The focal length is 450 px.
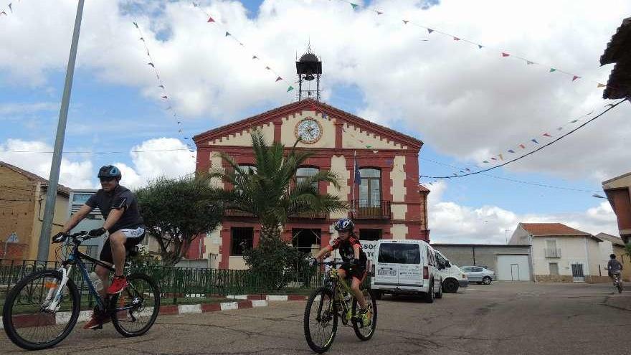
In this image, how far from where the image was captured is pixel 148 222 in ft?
53.6

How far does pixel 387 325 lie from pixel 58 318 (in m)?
4.83

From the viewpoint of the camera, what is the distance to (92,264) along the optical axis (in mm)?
5109

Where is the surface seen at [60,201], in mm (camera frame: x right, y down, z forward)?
(-15592, 1491, 27547)

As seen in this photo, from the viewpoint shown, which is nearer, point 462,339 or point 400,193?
point 462,339

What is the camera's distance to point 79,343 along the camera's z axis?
4707 millimetres

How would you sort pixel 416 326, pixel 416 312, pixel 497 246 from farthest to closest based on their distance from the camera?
1. pixel 497 246
2. pixel 416 312
3. pixel 416 326

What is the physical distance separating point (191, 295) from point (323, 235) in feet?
49.7

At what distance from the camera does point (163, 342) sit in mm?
5062

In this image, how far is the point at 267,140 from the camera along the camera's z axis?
86.3 ft

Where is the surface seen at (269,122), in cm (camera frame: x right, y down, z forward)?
(-275, -324, 2677)

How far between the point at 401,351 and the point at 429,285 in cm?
807

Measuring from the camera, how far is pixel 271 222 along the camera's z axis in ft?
49.4

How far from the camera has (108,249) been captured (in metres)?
5.09

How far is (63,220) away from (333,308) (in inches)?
1153

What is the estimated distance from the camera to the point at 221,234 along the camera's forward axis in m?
25.1

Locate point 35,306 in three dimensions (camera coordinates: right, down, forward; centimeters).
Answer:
(-269, 124, 432)

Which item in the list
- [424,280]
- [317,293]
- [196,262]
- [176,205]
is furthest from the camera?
[196,262]

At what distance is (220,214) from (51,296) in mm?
13485

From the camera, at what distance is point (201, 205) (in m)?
16.7

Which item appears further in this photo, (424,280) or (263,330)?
(424,280)

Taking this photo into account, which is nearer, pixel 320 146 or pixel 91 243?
pixel 91 243

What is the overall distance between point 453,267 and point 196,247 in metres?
13.6
